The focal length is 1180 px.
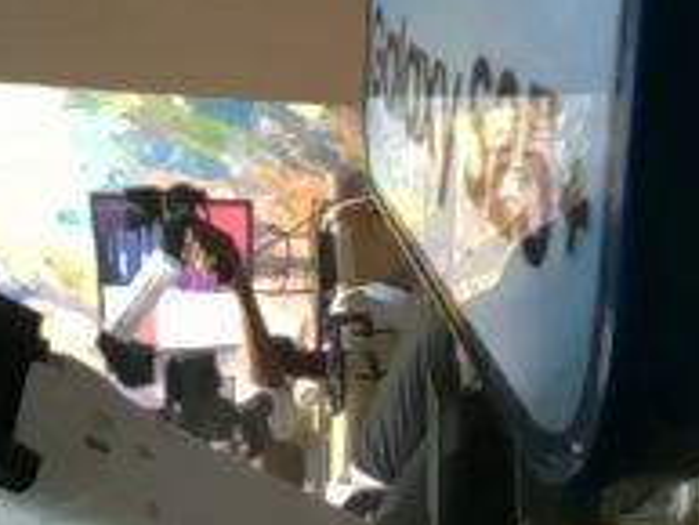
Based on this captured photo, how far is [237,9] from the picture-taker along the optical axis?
2.707 feet

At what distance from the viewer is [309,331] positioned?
8.618 feet

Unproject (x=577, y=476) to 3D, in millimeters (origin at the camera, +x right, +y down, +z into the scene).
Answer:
(10, 9, 52)

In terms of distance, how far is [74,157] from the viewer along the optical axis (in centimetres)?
291.6

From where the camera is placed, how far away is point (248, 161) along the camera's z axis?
293.2 centimetres

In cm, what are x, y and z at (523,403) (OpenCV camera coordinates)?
(0.9, 0.7, 6.0)

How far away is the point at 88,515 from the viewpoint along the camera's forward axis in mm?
320

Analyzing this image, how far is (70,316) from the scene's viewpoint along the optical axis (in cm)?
307.7

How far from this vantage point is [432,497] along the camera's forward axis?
87mm

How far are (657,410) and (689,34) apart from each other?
1.6 cm

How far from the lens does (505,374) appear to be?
0.064 meters

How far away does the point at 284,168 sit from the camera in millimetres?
2942

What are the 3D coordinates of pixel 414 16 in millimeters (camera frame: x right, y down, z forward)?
(5, -20, 93)
